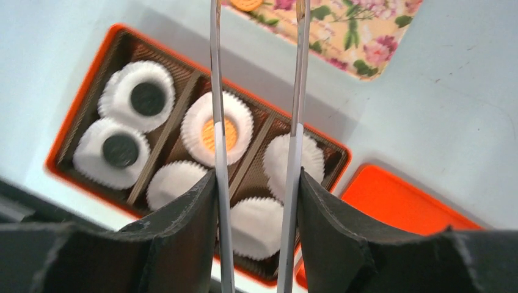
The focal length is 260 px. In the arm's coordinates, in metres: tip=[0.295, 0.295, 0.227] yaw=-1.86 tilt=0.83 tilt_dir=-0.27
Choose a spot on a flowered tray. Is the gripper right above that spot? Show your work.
Flowered tray: at (358, 27)
Going straight down, the gripper lands at: (261, 151)
Gap right in the image ≈ 0.129 m
Gap up in the image ≈ 0.163 m
Image right, in the arm's axes = (cos(yaw), sin(yaw)) = (cos(-1.86), sin(-1.86)) = (-0.285, -0.958)
Image up, in the arm's axes = (-sin(yaw), cos(yaw)) = (0.958, -0.285)
Move = gap right × image right + gap up × image up = 0.129 × (-0.285, -0.958) + 0.163 × (0.958, -0.285) = (0.119, -0.170) m
Goal = tip + move = (0.295, 0.295) + (0.119, -0.170) = (0.414, 0.125) m
Distance to move = √(0.119² + (-0.170)²) = 0.208 m
Lined up (within 0.02 m)? 0.208 ≥ 0.02, so no
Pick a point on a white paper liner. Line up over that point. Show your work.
White paper liner: at (117, 178)
Going straight down, the gripper lands at: (261, 151)
Gap right in the image ≈ -0.193 m
Gap up in the image ≈ -0.039 m
Image right, in the arm's axes = (cos(yaw), sin(yaw)) = (cos(-1.86), sin(-1.86)) = (-0.285, -0.958)
Image up, in the arm's axes = (-sin(yaw), cos(yaw)) = (0.958, -0.285)
Move = gap right × image right + gap up × image up = -0.193 × (-0.285, -0.958) + (-0.039) × (0.958, -0.285) = (0.018, 0.196) m
Goal = tip + move = (0.295, 0.295) + (0.018, 0.196) = (0.313, 0.491) m
Distance to move = √(0.018² + 0.196²) = 0.197 m
Already lined up (within 0.02 m)? 0.197 ≥ 0.02, so no
